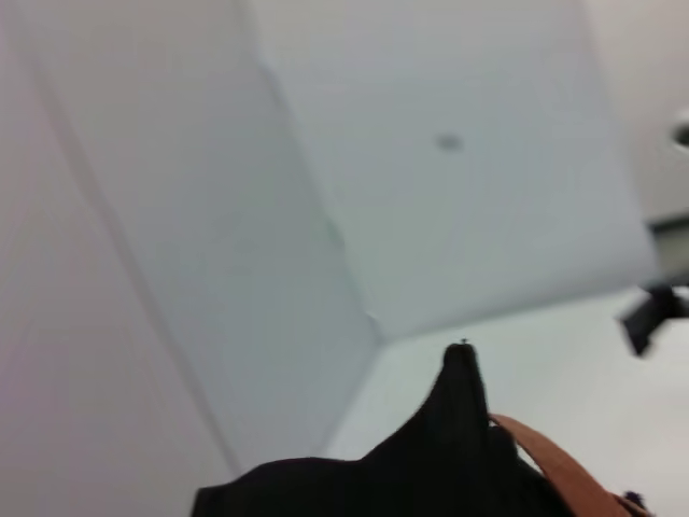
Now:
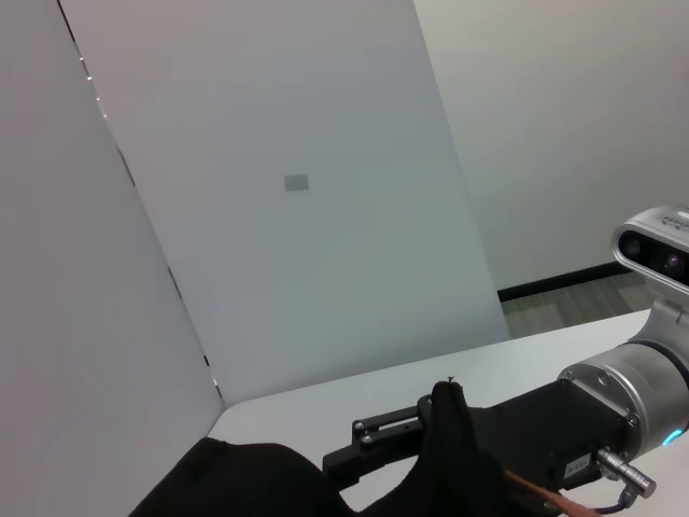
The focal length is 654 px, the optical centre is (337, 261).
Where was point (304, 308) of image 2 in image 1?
[454, 257]
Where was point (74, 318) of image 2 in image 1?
[265, 274]
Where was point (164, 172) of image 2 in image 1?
[324, 139]
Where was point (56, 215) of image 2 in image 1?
[245, 188]
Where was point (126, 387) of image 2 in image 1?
[307, 330]
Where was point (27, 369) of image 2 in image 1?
[237, 318]
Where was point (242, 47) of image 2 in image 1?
[393, 18]
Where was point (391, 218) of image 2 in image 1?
[538, 169]
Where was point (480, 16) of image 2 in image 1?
out of view
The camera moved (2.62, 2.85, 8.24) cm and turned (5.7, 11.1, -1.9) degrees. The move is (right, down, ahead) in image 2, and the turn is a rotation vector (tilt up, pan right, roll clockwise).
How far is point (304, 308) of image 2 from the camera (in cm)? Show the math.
Same point in image 1: (454, 257)
Lens distortion: small
With the camera's turn undone = (454, 257) rotated by (-5.7, -11.1, 1.9) degrees = (325, 324)
Shift in x = 325 - 304 = 21 px
Pixels from centre = 325 - 337 = -12 px
Depth = (focal length × move right - pixels from centre × move ahead) / shift = (654 × 2.62 - (-12) × 8.24) / 21 = (1713.48 - (-98.88)) / 21 = 1812.36 / 21 = 86.3 cm
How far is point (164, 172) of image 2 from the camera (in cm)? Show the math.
Same point in image 1: (324, 139)
Lens distortion: small
With the camera's turn undone = (324, 139) rotated by (-5.7, -11.1, 1.9) degrees = (199, 201)
Shift in x = 199 - 164 = 35 px
Pixels from centre = 199 - 337 = -138 px
Depth = (focal length × move right - pixels from centre × move ahead) / shift = (654 × 2.62 - (-138) × 8.24) / 35 = (1713.48 - (-1137.12)) / 35 = 2850.6 / 35 = 81.4 cm
